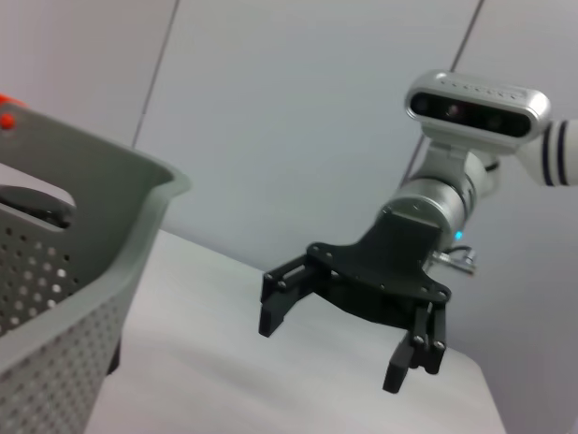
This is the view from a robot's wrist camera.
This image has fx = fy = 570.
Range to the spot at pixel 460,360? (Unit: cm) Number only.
77.0
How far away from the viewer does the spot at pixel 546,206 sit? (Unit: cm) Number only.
78.3
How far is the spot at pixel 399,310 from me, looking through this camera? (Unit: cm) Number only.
35.5
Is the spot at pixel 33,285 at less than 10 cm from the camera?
no
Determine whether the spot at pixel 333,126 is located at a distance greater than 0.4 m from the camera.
yes
